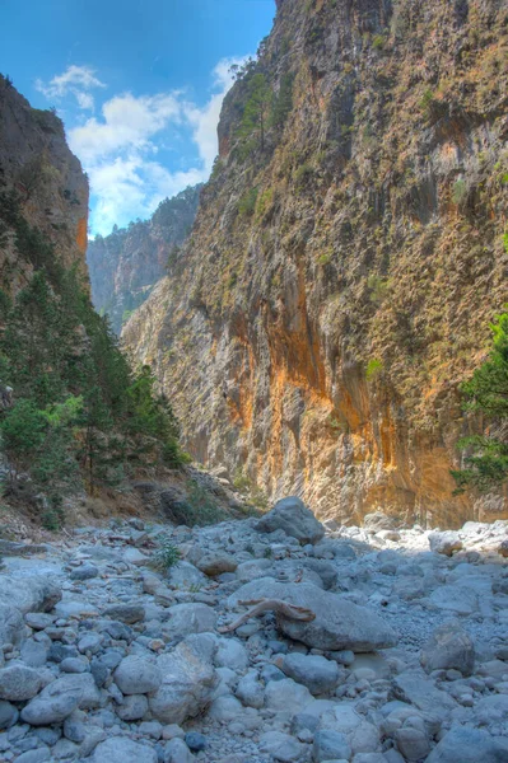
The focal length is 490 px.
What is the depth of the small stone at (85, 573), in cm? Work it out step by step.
Edge pixels: (69, 576), (98, 570)
Physical span ≈ 33.2 cm
Apparent span = sqrt((98 - 69)^2 + (576 - 570)^2) = 30 px
Depth = focal length * physical span / apparent span = 490 * 33.2 / 30 = 542.3 cm
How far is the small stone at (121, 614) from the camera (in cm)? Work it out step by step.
Edge pixels: (103, 612), (144, 615)
Physical span ≈ 37.5 cm
Apparent span = sqrt((144 - 103)^2 + (615 - 612)^2) = 41 px
Depth = focal length * physical span / apparent span = 490 * 37.5 / 41 = 448.2 cm
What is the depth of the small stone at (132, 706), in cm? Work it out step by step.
Edge pixels: (116, 709), (148, 709)
Physical span ≈ 21.5 cm
Apparent span = 148 - 116 = 32 px
Depth = focal length * physical span / apparent span = 490 * 21.5 / 32 = 329.2 cm
